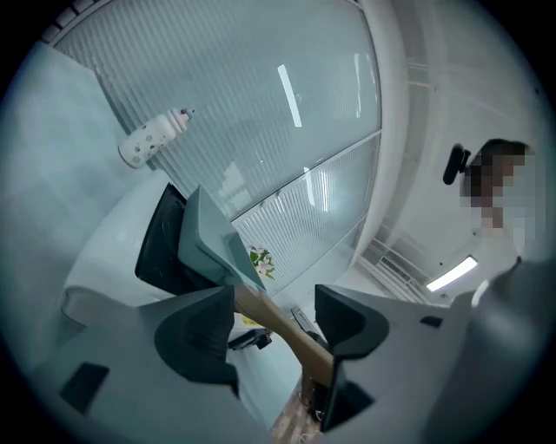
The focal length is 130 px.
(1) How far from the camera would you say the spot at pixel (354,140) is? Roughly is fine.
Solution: Maybe 0.8 m.
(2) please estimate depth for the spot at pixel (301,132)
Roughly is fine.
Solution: The spot at pixel (301,132) sits about 0.5 m away.
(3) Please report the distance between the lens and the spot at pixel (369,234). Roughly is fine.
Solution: Maybe 2.4 m.
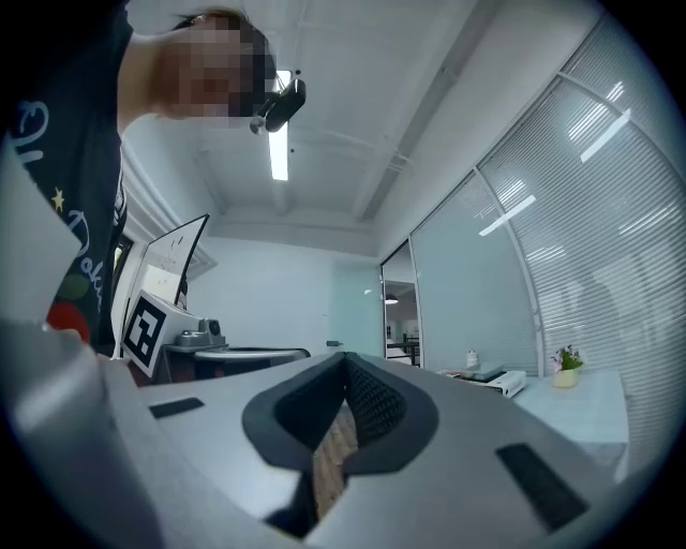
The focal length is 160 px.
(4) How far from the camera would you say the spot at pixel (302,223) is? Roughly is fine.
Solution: Maybe 3.0 m.
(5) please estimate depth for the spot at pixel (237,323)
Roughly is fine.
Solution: The spot at pixel (237,323) sits about 2.1 m away.
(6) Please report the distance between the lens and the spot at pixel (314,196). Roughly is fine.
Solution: Maybe 2.9 m.
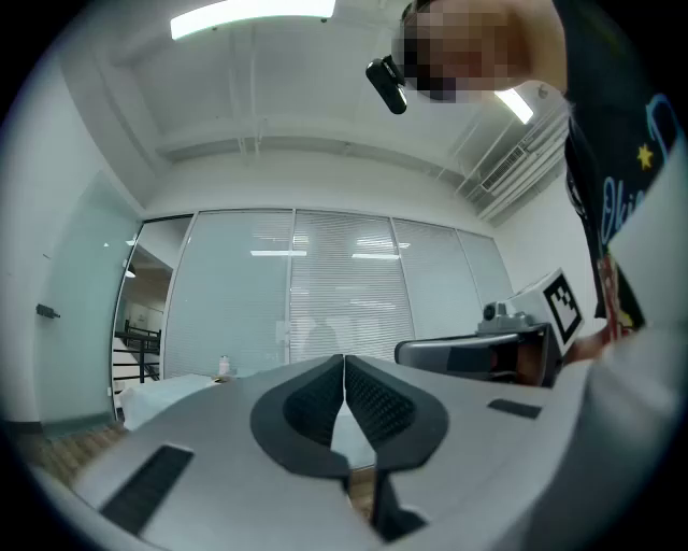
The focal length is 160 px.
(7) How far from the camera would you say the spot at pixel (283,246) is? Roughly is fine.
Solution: Maybe 1.4 m.
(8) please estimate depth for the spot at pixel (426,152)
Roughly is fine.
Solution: The spot at pixel (426,152) sits about 1.9 m away.
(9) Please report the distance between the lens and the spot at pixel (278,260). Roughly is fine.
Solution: Maybe 1.4 m.
